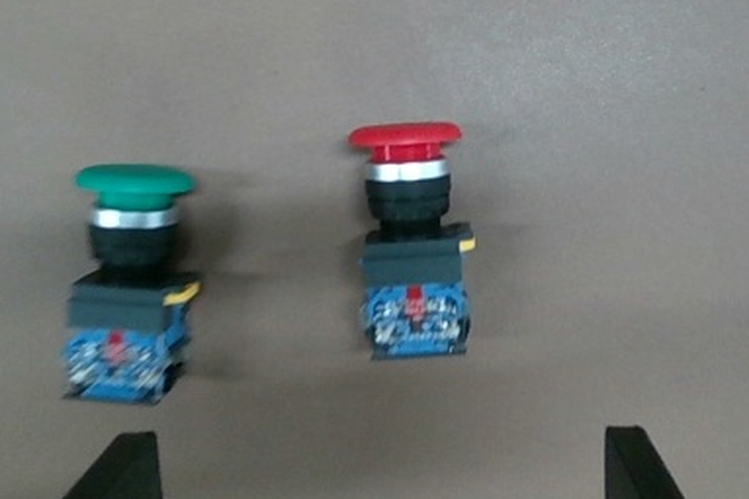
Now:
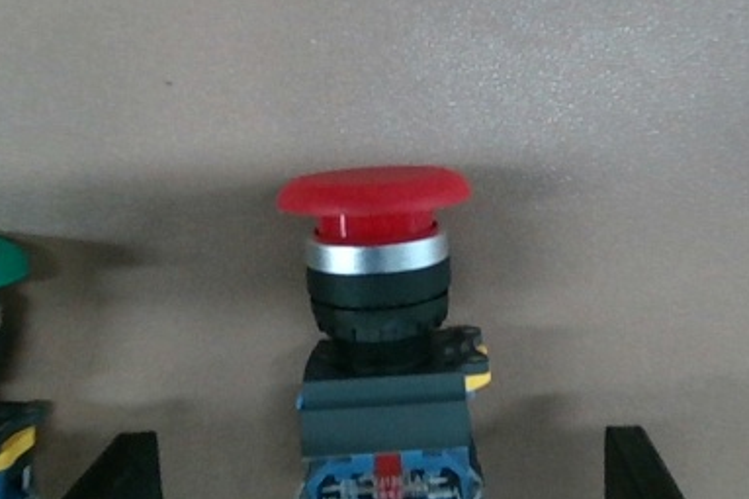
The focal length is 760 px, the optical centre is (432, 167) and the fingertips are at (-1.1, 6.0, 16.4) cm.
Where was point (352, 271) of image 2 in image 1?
[392, 178]
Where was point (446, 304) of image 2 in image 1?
[448, 201]
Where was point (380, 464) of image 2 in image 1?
[409, 293]
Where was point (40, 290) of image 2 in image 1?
[196, 201]
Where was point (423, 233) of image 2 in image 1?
[434, 157]
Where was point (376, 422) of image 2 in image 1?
[406, 268]
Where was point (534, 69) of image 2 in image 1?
[503, 62]
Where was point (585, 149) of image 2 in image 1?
[535, 112]
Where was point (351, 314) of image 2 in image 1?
[392, 204]
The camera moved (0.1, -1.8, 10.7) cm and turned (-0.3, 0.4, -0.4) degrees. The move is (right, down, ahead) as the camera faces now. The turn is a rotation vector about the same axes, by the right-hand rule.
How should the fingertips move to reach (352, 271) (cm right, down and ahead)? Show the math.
Same point in image 1: (392, 178)
Lens distortion: small
Without the rotation = (392, 178) rotated by (0.3, -0.4, 0.4) degrees = (387, 174)
Shift in y = 174 − 271 = -97 px
Pixels from centre = 174 − 167 = 7 px
Depth = (focal length × move down − pixels from centre × move ahead) / shift = (760 × (-1.8) − 7 × 10.7) / (-97) = (-1368 − 74.9) / (-97) = -1442.9 / (-97) = 14.9 cm
Right of the camera = (x − centre x) × depth / focal length = (352 − 432) × 14.9 / 760 = -1.6 cm
Down from the camera = (y − centre y) × depth / focal length = (271 − 167) × 14.9 / 760 = 2.0 cm
Offset = (right, down, depth) − fingertips = (-1.6, 2.0, 14.9) − (-1.1, 6.0, 16.4) = (-0.5, -4.0, -1.5) cm
Would the fingertips close on that exact spot? no
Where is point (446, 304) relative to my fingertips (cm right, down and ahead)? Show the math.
Same point in image 1: (448, 201)
Lens distortion: small
Without the rotation = (448, 201) rotated by (0.3, -0.4, 0.4) degrees = (442, 197)
Shift in y = 197 − 304 = -107 px
Pixels from centre = 197 − 167 = 30 px
Depth = (focal length × move down − pixels from centre × move ahead) / shift = (760 × (-1.8) − 30 × 10.7) / (-107) = (-1368 − 321) / (-107) = -1689 / (-107) = 15.8 cm
Right of the camera = (x − centre x) × depth / focal length = (446 − 432) × 15.8 / 760 = 0.3 cm
Down from the camera = (y − centre y) × depth / focal length = (304 − 167) × 15.8 / 760 = 2.8 cm
Offset = (right, down, depth) − fingertips = (0.3, 2.8, 15.8) − (-1.1, 6.0, 16.4) = (1.4, -3.2, -0.6) cm
Would the fingertips close on that exact spot? no
